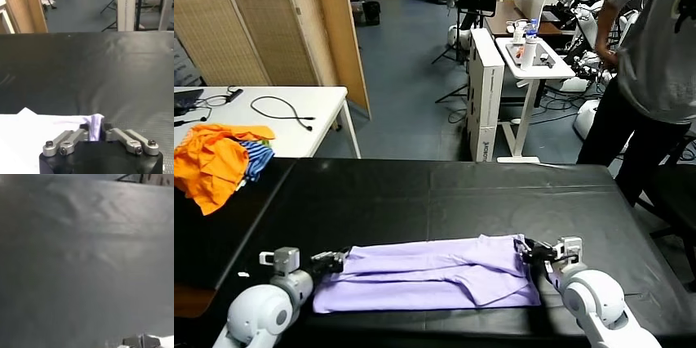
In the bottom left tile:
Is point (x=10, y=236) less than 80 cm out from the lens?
yes

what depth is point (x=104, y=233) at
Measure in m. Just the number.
0.375

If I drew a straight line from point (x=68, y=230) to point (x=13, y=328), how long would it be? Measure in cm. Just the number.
17.3

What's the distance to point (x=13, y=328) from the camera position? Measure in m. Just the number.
0.246

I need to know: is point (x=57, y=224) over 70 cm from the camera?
no

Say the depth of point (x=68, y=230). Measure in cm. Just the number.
37.7

